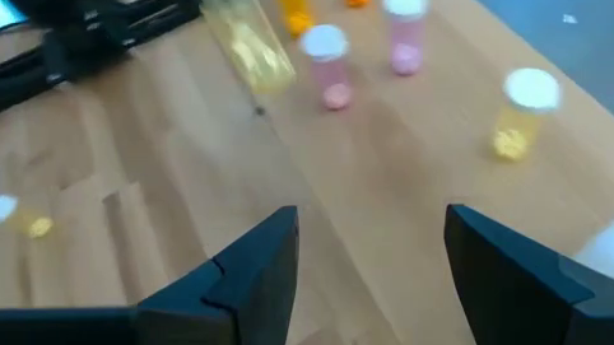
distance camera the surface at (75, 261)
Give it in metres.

roughly 0.460 m

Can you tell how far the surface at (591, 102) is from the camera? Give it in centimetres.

roughly 26.2 cm

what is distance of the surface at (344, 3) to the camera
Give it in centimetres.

roughly 35.3 cm

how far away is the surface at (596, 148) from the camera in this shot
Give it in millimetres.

roughly 246 mm

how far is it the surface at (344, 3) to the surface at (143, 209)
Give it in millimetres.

roughly 309 mm

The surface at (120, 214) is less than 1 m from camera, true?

yep

